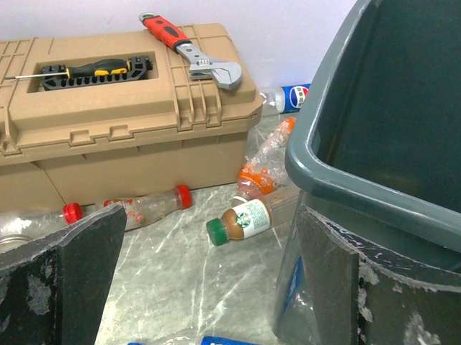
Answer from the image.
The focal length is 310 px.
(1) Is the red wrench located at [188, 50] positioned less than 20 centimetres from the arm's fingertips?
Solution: No.
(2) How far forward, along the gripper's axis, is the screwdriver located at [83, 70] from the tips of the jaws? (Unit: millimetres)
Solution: Roughly 297 millimetres.
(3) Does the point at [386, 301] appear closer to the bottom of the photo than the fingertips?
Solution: Yes.
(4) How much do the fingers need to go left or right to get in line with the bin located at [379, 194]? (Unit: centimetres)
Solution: 7.3 centimetres to the right.
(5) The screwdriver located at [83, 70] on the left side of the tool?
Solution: Yes.
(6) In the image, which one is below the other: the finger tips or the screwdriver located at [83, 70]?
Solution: The finger tips.
